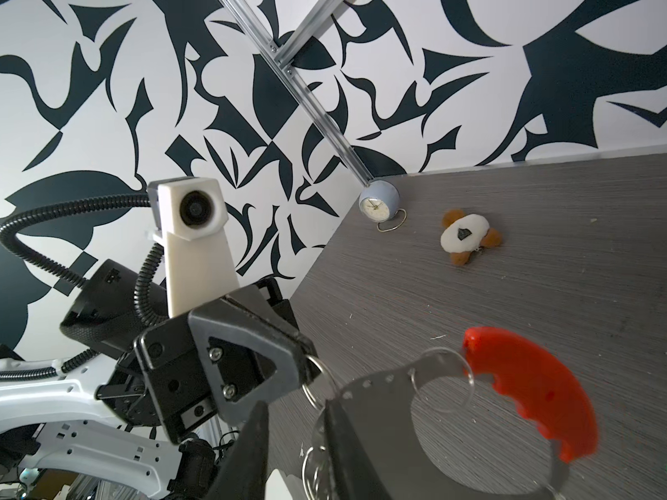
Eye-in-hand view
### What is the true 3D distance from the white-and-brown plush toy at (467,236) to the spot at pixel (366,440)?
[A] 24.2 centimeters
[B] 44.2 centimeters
B

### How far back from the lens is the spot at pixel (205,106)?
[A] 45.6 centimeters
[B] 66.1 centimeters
B

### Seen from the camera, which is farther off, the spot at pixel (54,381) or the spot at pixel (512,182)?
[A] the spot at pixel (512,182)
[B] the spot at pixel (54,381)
A

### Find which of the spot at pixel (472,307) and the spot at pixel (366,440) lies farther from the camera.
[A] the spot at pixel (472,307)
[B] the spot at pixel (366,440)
A

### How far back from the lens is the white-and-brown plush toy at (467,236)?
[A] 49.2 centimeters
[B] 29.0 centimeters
A

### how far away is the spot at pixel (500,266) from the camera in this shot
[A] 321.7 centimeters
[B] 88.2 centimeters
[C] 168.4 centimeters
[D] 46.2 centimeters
D

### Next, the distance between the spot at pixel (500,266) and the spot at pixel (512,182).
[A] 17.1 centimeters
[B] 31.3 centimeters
A

